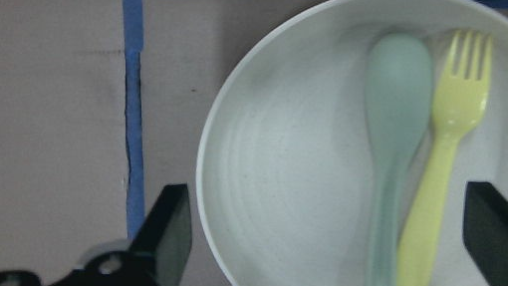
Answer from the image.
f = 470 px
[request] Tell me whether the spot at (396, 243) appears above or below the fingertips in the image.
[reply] below
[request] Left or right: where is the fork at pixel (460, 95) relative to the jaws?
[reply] right
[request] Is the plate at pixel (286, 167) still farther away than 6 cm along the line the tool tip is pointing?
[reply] yes
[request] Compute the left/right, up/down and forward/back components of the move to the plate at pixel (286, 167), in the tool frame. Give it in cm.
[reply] 1.7 to the left; 2.8 down; 9.6 forward
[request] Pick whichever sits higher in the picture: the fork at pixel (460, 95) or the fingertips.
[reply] the fork at pixel (460, 95)
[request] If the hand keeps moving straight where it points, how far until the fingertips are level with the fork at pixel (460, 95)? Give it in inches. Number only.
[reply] 3.2
